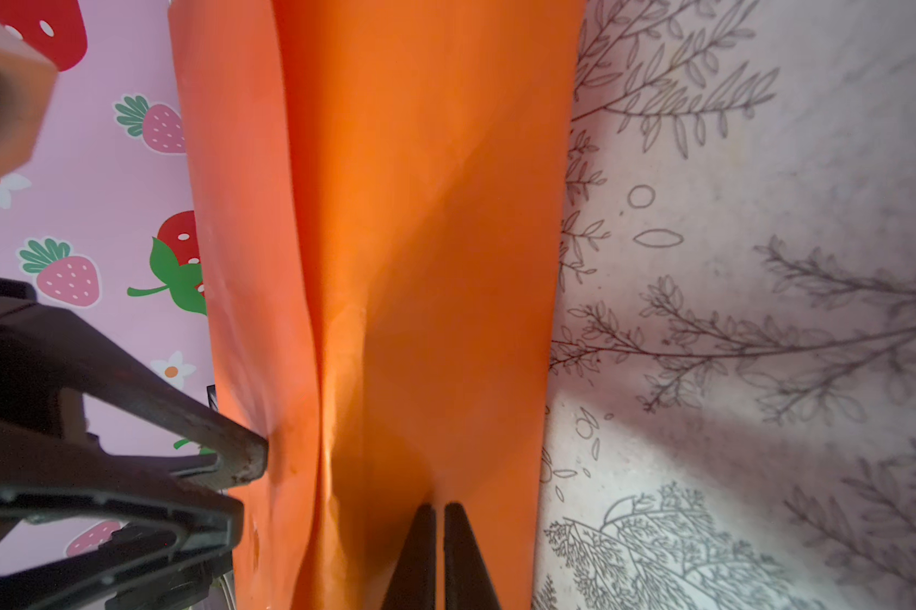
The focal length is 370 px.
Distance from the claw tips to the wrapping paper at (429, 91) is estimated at 9 cm.
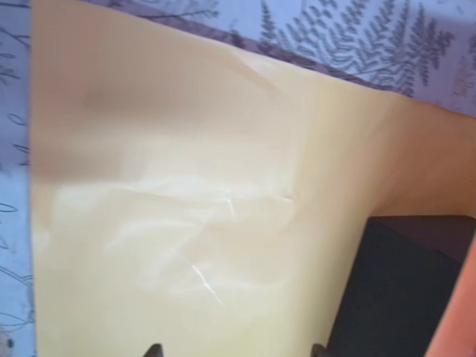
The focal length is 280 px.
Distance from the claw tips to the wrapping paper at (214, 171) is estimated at 9 cm.
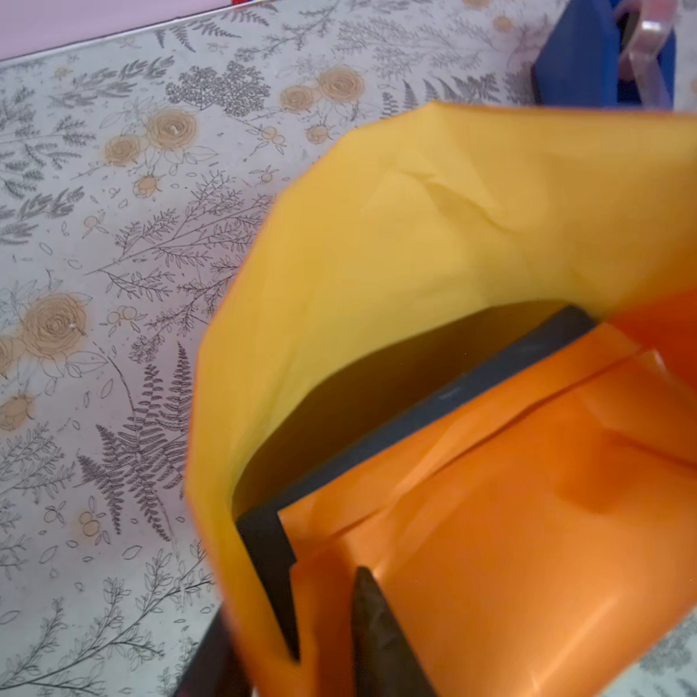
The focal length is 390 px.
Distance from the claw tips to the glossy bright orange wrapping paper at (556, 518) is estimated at 6 cm.
